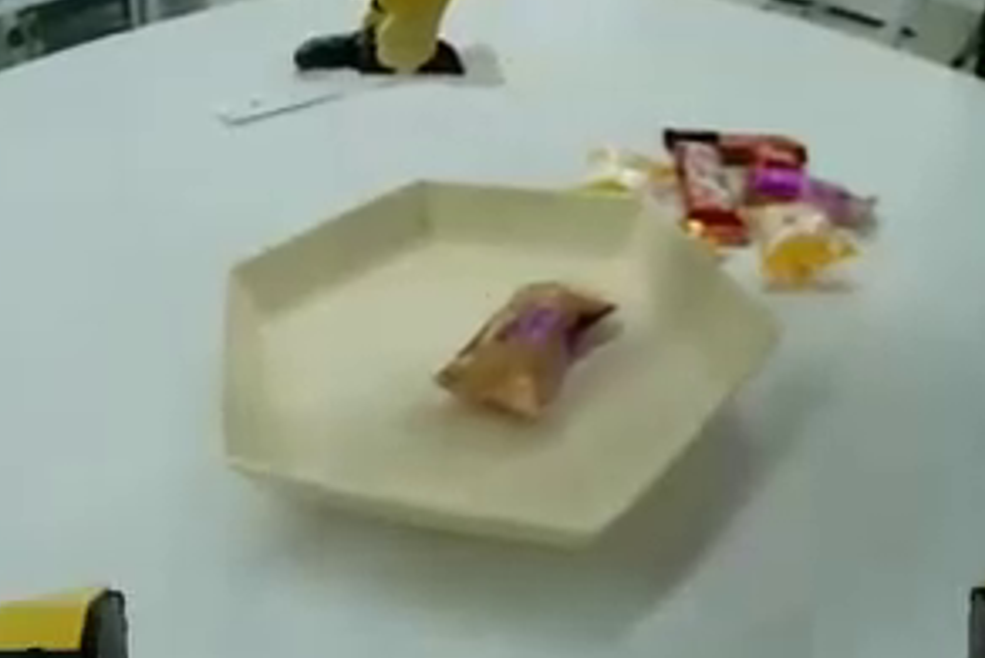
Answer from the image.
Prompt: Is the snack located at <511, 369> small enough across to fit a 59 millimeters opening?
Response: yes

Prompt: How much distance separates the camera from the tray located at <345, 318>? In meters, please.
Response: about 0.305 meters

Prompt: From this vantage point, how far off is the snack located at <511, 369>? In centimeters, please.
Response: about 25.3 centimeters

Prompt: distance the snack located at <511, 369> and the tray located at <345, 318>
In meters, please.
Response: about 0.092 meters

